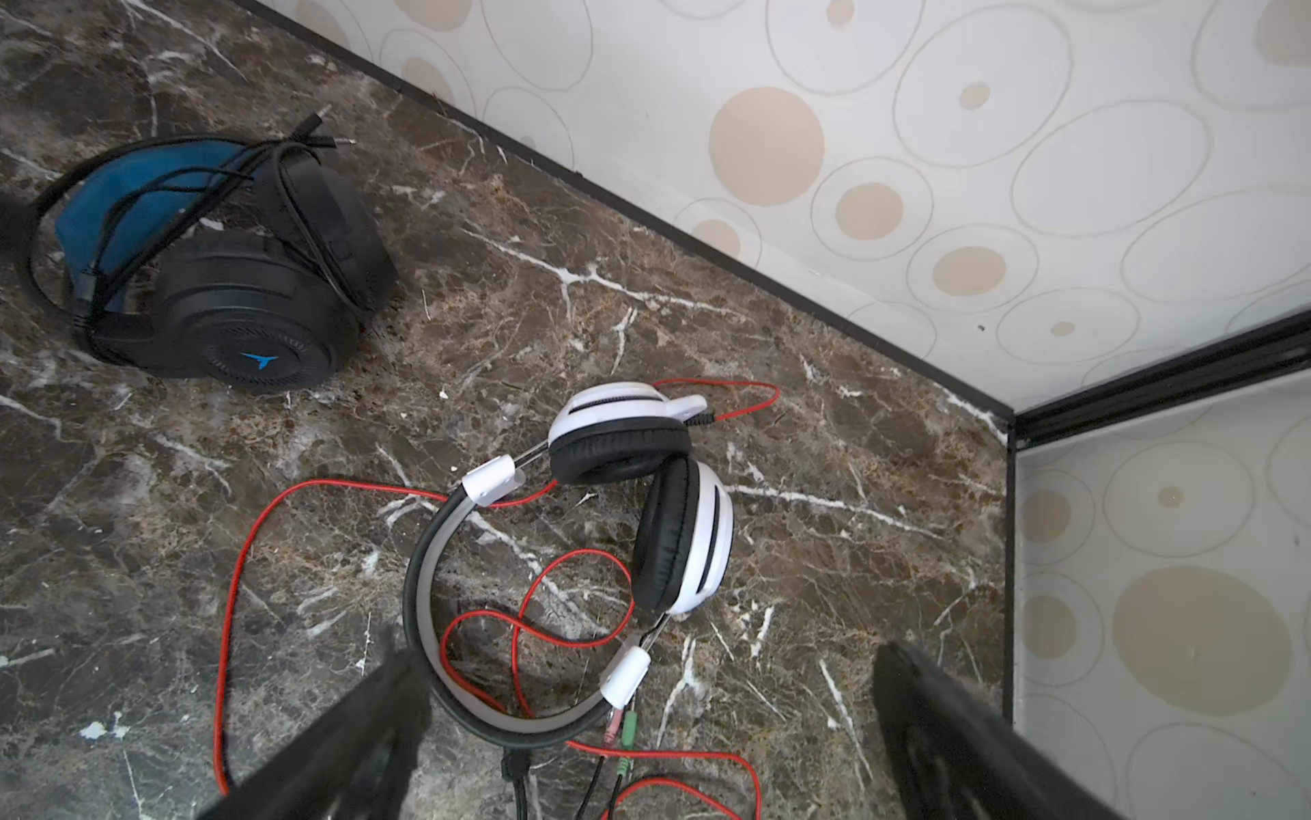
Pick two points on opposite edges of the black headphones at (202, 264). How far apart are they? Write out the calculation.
Real span ≈ 18.9 cm
Edge pixels: (146, 140), (261, 391)
Span in the image = sqrt((261 - 146)^2 + (391 - 140)^2) = 276 px
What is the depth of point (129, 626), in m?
0.27
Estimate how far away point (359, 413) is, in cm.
34.3
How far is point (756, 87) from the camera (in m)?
0.38
